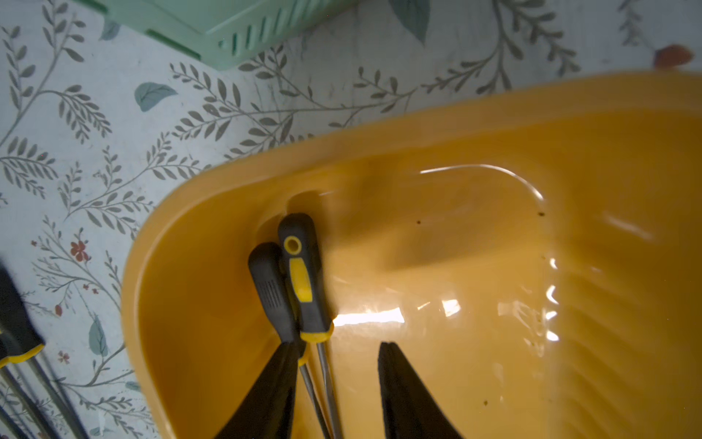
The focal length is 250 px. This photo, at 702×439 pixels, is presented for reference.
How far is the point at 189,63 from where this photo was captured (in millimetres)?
117

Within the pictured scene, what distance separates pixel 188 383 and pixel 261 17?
0.131 meters

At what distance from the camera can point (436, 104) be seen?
10.6 centimetres

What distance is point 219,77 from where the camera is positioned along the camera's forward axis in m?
0.117

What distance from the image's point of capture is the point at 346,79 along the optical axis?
0.109m

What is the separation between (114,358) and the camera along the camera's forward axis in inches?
6.74

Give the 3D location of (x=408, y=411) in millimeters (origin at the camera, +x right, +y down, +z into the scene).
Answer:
(17, 46, 62)

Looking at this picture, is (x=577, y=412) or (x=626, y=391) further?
(x=577, y=412)

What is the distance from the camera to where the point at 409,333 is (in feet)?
0.420

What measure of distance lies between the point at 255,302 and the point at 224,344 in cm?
2.2

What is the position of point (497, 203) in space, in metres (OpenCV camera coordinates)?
(0.068, -0.005, 0.105)

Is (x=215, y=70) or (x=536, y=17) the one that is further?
(x=215, y=70)

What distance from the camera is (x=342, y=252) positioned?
123mm

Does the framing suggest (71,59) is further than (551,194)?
Yes

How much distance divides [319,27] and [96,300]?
0.674ft

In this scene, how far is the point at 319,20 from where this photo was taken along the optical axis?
0.341 feet

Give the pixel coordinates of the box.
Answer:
[455, 117]

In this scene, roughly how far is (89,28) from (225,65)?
0.077 meters
